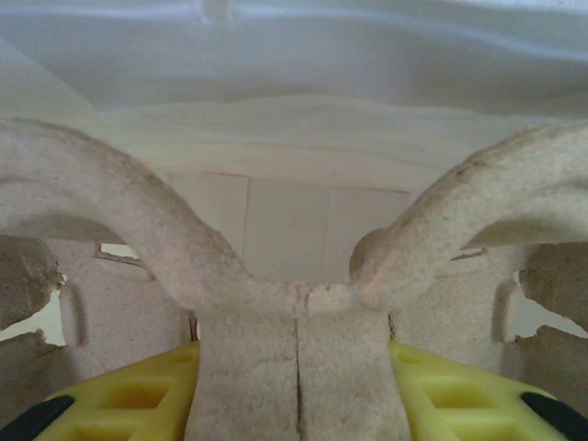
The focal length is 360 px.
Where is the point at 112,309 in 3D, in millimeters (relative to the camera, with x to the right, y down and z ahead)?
(-51, 25, 104)

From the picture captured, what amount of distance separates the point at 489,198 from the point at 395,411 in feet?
0.13

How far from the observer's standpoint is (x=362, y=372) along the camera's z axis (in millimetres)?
62

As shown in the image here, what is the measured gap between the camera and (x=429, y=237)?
62 millimetres

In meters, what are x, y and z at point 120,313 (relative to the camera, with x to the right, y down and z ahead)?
(-0.049, 0.027, 0.104)

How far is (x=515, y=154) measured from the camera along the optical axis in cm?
6.3

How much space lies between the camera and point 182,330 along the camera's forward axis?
104 mm

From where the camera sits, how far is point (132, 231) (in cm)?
6.1

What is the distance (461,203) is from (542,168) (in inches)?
0.63

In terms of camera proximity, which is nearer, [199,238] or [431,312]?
[199,238]

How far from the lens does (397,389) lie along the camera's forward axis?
6.4cm

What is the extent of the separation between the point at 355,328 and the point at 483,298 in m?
0.06

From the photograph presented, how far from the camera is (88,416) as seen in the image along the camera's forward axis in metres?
0.06

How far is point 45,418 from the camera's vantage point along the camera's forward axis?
5.8 centimetres

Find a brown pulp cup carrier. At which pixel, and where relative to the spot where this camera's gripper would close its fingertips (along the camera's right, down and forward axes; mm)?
(299, 359), offset (0, -11, -30)

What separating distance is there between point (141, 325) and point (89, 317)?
0.051ft

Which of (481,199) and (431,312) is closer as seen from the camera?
(481,199)
